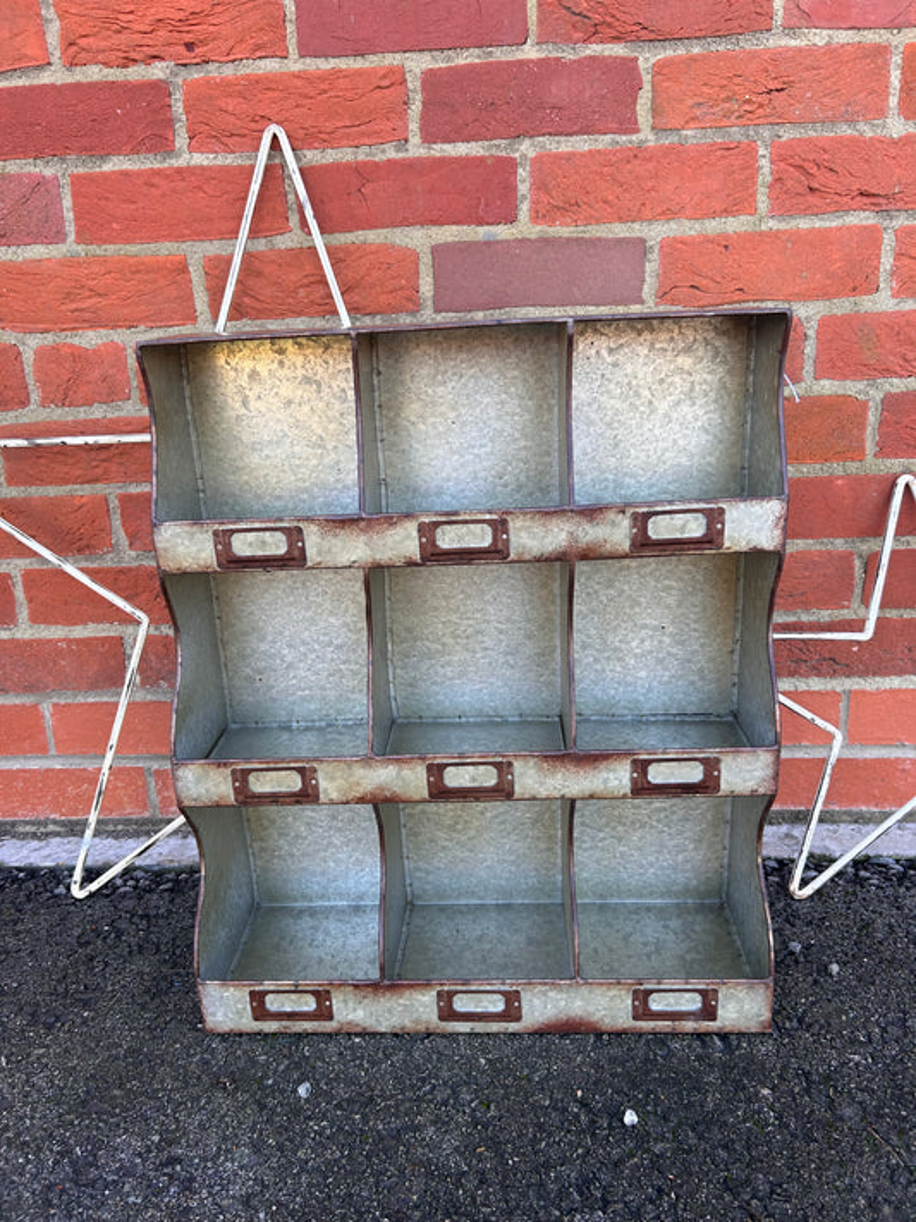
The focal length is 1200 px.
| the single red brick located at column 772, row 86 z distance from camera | 106.5 cm |
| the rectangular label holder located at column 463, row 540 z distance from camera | 96.1 cm |
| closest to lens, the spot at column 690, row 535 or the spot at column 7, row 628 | the spot at column 690, row 535 |
